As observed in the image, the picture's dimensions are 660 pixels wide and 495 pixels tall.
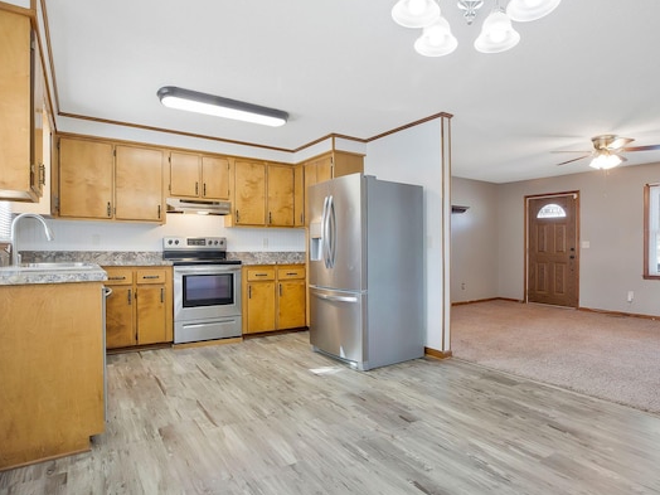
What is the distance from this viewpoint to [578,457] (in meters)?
2.01

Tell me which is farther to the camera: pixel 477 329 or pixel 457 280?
pixel 457 280

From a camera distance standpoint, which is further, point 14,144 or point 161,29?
point 161,29

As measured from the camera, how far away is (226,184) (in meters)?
4.96

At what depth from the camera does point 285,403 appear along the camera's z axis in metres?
2.87

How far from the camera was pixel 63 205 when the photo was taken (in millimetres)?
4164

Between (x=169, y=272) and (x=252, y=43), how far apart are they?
2.84 m

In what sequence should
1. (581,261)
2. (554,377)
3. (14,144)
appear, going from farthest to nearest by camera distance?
(581,261) → (554,377) → (14,144)

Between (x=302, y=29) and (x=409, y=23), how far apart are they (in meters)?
0.93

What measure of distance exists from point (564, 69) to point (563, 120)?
136cm

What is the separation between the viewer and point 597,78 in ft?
9.66

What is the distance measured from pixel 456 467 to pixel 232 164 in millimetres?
4194

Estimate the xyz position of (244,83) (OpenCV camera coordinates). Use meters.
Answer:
(-0.69, -1.36, 3.25)

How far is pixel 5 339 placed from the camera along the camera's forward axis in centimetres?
208

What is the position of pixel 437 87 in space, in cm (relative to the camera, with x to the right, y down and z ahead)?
(92, -135, 321)

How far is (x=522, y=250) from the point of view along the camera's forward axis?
7523 mm

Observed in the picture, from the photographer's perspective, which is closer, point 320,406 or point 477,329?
point 320,406

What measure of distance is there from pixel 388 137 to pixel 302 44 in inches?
83.1

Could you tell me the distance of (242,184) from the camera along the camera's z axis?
5.06m

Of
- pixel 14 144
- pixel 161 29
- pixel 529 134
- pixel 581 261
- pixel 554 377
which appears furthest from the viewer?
pixel 581 261

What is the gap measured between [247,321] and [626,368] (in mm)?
4092

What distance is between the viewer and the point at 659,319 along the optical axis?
561 centimetres

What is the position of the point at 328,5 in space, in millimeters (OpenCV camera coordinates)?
(-6, -1348, 2152)
